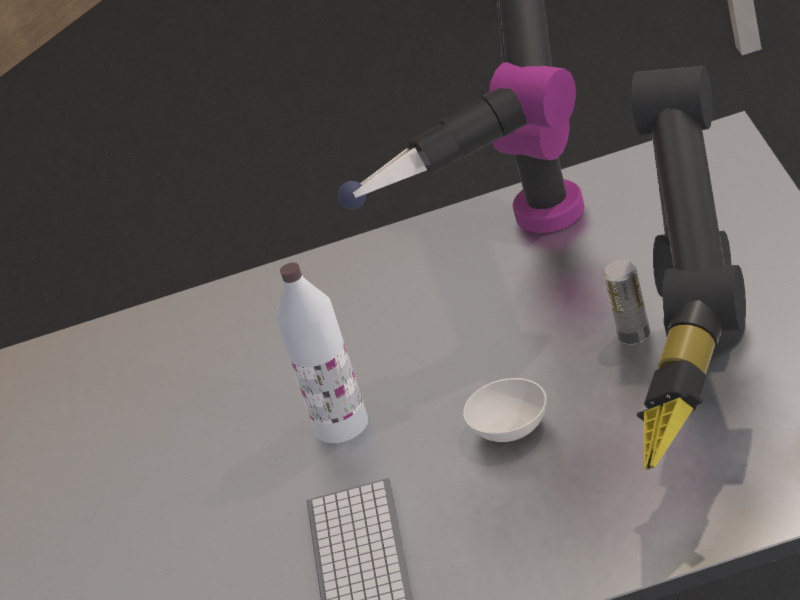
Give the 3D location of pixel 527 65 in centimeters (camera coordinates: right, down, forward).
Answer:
(19.5, -35.8, 346.7)

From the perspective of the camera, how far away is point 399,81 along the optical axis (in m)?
6.115

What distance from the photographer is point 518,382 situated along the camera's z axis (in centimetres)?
350.4

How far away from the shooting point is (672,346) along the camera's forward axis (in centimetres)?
319.8

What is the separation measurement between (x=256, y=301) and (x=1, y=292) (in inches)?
77.83

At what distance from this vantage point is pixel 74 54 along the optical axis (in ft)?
21.979

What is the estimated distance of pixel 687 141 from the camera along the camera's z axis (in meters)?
3.336

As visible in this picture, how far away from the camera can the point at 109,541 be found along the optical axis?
11.470 feet

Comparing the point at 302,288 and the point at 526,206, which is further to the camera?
the point at 526,206

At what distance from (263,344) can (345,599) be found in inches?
27.32

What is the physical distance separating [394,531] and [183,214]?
262.3cm

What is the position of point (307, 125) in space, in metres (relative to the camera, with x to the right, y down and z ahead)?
(-0.246, -0.465, 6.046)

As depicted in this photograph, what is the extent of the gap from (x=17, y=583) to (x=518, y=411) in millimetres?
812

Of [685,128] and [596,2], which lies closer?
[685,128]

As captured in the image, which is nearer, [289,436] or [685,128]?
[685,128]

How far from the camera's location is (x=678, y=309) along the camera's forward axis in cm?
324.1

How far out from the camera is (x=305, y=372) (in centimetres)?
347.8

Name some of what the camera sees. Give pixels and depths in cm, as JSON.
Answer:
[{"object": "ball", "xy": [349, 195], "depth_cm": 342.5}, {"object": "bowl", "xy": [506, 409], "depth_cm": 351.1}]
